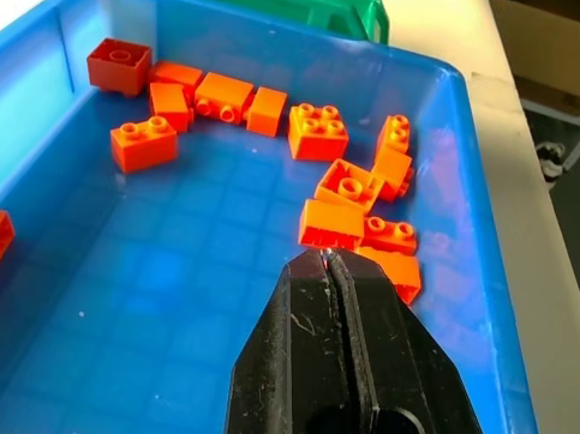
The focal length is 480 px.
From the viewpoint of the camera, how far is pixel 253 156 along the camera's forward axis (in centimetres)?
28.1

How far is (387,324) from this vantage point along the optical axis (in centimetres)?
6.8

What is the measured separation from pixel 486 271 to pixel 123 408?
14.9 centimetres

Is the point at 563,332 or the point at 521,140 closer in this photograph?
the point at 563,332

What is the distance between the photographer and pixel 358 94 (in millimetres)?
299

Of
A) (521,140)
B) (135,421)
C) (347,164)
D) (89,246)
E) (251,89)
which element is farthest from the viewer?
(521,140)

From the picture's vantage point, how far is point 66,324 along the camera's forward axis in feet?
0.612

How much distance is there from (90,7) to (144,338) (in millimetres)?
202

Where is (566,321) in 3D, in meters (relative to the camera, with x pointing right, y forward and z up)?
(0.147, 0.252, -0.056)

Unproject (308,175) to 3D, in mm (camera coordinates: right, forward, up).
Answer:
(10, 278, 24)

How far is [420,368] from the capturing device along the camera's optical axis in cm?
6.3

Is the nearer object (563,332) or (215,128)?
(563,332)

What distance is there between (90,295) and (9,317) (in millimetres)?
31

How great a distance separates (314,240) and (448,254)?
6.4 centimetres

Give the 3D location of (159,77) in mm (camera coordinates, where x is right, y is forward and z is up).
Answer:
(-81, 294, 87)

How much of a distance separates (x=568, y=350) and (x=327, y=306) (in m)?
0.223

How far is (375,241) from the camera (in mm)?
235

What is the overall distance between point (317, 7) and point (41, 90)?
0.524 ft

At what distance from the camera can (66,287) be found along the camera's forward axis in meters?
0.197

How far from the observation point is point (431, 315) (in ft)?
0.685

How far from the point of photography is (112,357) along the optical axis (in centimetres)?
18.2

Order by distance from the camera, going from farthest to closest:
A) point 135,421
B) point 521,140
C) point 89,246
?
1. point 521,140
2. point 89,246
3. point 135,421

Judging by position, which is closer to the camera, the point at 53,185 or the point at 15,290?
the point at 15,290
